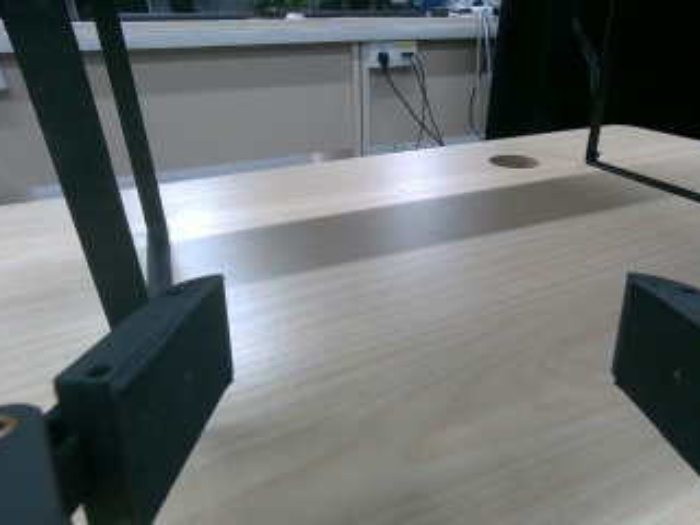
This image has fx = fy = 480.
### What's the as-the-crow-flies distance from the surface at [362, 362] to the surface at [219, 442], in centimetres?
7.3 centimetres.

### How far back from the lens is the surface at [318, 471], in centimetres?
17.3 centimetres.

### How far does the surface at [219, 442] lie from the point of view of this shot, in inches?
7.5 inches.

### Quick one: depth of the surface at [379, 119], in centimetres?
149.5 centimetres.

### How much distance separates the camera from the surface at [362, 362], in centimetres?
22.9 centimetres.

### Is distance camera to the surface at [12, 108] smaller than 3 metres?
Yes.

